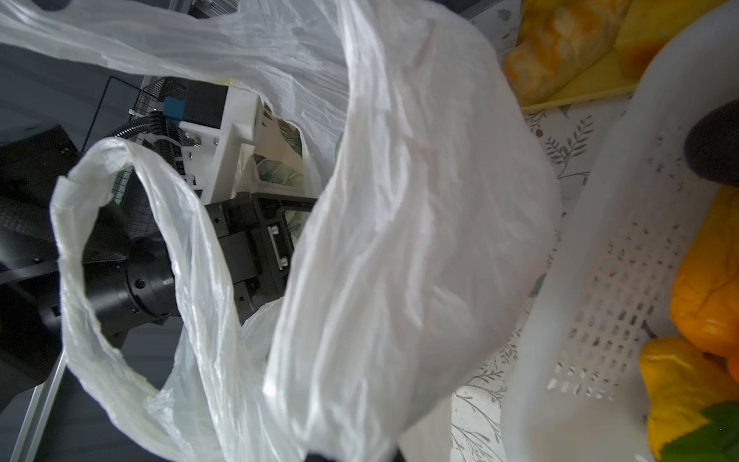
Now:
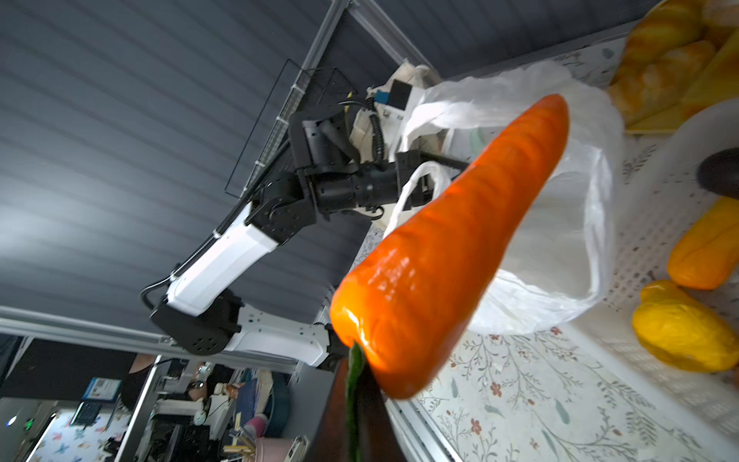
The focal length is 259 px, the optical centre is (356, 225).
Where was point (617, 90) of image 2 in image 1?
[527, 50]
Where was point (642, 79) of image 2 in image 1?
[554, 28]
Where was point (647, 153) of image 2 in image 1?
[584, 129]
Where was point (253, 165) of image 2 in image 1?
hidden
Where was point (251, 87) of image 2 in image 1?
[55, 122]
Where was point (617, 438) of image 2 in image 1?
out of view
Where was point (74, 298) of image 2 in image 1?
out of view
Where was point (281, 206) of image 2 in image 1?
moved
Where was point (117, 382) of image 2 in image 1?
out of view
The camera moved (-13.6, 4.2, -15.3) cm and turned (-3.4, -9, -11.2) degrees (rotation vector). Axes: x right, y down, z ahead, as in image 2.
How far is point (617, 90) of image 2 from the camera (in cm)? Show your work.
In image 1: (527, 50)
Lens distortion: small, but non-square pixels can throw off triangulation
Estimated depth ≈ 37.1 cm
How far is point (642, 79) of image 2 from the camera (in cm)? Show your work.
In image 1: (554, 28)
Lens distortion: small, but non-square pixels can throw off triangulation
Estimated depth ≈ 35.4 cm
